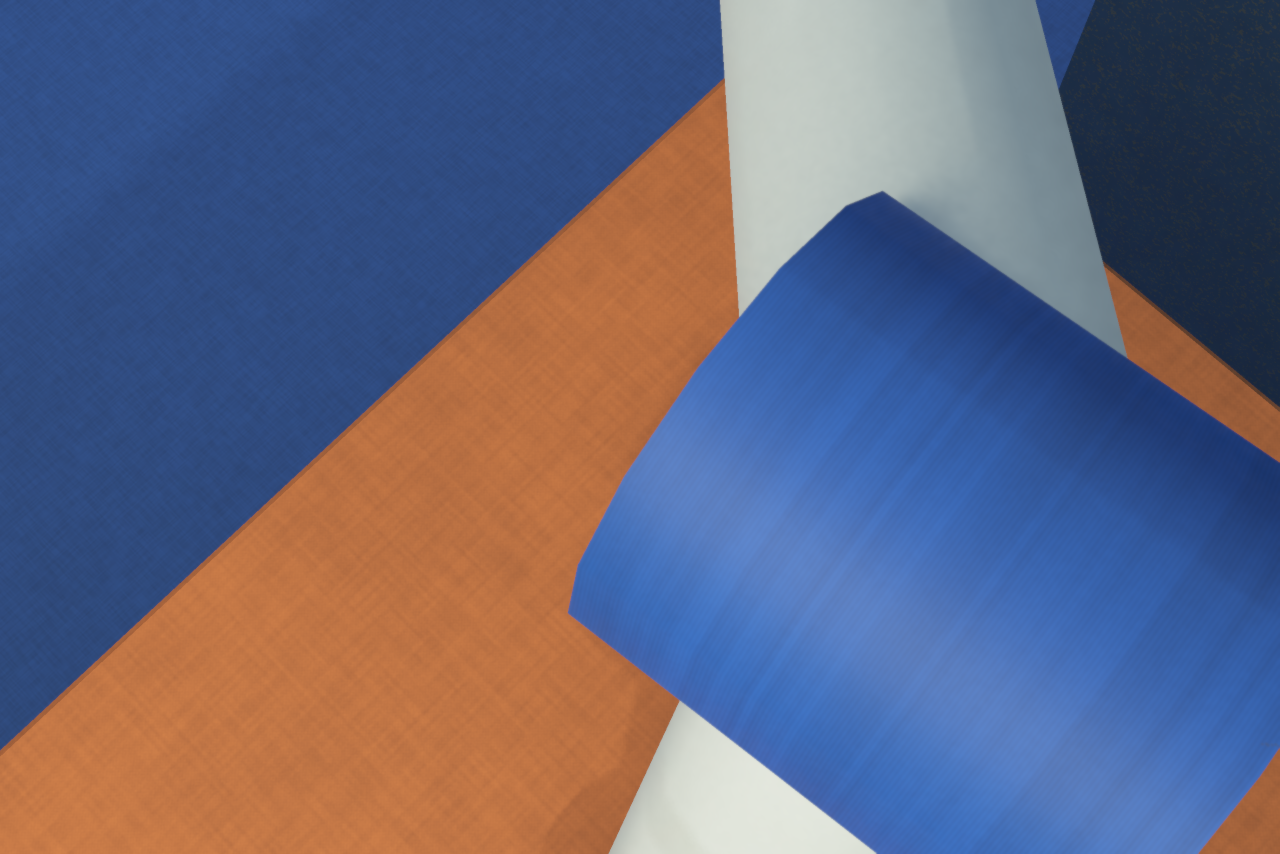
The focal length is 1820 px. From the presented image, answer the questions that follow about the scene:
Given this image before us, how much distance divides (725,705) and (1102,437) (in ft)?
0.136

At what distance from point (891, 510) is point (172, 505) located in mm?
1051

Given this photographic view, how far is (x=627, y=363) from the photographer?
49.6cm

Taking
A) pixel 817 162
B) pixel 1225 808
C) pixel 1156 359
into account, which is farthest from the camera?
pixel 1156 359

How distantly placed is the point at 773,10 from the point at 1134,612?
97 millimetres

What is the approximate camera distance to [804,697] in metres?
0.158

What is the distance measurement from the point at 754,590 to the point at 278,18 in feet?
3.850

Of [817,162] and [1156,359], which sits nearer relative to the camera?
[817,162]

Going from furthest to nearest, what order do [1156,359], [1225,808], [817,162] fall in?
1. [1156,359]
2. [817,162]
3. [1225,808]

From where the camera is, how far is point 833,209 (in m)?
0.187

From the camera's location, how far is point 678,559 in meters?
0.159

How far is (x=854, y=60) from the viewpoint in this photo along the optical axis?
200 mm

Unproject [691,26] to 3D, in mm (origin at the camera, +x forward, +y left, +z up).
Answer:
(1253, -35, 276)

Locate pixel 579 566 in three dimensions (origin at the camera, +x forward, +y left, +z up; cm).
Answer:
(16.5, 0.5, -1.3)

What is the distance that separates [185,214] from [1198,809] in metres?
1.138

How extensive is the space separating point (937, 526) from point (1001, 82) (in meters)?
0.068

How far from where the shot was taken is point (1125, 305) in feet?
1.635

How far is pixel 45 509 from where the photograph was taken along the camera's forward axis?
1.153 metres

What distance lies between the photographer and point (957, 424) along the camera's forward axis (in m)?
0.154

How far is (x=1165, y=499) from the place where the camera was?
153 mm

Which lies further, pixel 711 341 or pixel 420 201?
pixel 420 201

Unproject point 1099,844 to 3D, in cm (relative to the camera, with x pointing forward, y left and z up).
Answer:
(14.9, -3.7, -3.4)
